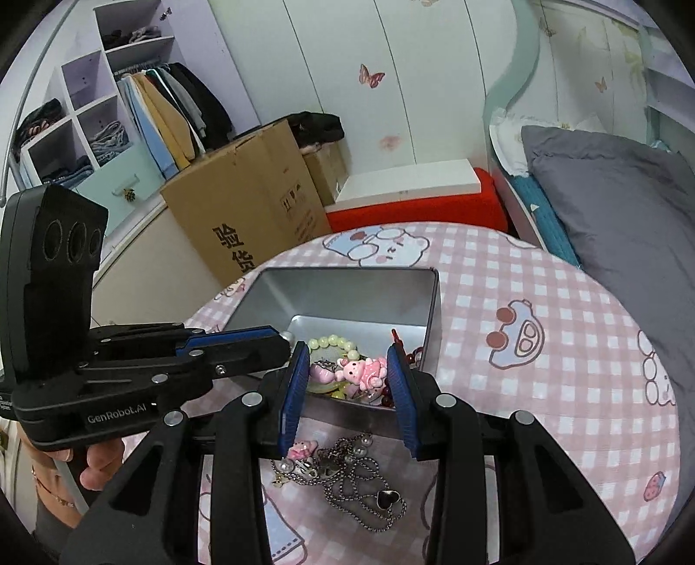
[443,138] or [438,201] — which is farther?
[443,138]

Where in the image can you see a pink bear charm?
[363,370]

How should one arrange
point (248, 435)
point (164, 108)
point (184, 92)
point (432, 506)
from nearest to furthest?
1. point (248, 435)
2. point (432, 506)
3. point (164, 108)
4. point (184, 92)

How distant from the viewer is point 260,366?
0.124m

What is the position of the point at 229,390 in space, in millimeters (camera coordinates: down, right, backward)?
(99, -108, -217)

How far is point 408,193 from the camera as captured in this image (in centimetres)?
103.7

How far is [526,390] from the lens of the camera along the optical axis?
0.469 feet

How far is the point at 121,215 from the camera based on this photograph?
2.339 ft

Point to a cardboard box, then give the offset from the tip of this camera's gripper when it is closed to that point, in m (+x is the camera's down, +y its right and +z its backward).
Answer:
(248,217), offset (-0.241, -0.308, -0.656)

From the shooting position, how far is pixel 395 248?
28.4 centimetres

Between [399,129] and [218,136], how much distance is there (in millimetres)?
880

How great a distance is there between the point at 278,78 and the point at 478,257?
1.313 metres

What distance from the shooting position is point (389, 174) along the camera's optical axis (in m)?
1.210

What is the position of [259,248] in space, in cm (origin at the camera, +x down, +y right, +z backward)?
(-11.9, -29.6, -87.8)

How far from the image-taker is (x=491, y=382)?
158 mm

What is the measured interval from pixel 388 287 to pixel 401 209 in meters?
0.921

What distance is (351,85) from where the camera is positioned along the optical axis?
99.3 cm

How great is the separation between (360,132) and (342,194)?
342mm

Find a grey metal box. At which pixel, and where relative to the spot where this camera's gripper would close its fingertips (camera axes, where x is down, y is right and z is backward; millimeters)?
(348, 278), offset (-40, 0, -63)

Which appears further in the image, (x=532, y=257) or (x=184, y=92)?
(x=184, y=92)

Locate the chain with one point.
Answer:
(348,474)
